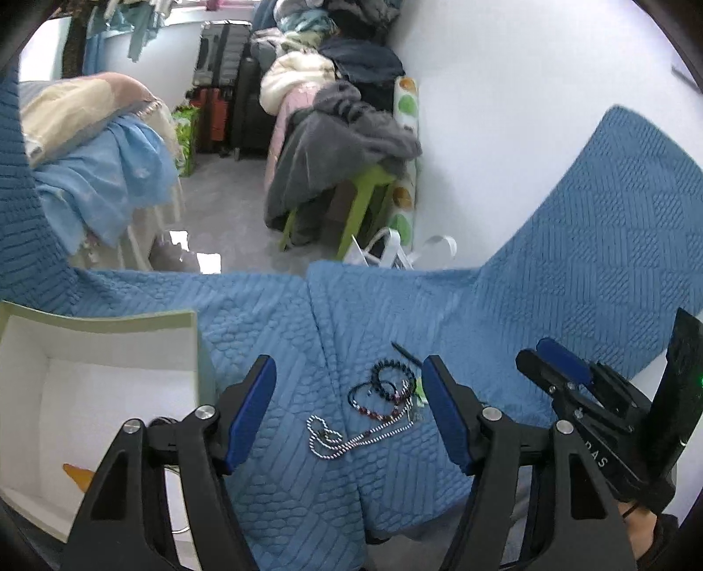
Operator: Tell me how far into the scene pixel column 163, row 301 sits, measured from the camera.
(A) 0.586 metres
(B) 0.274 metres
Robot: (B)
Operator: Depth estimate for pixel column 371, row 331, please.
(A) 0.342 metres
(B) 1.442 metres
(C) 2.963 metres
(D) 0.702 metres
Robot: (A)
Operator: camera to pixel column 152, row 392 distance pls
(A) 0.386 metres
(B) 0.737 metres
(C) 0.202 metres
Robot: (C)
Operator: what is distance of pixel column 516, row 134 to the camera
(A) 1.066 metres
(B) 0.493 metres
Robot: (B)
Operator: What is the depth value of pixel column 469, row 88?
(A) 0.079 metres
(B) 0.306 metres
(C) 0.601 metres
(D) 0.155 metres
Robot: (C)
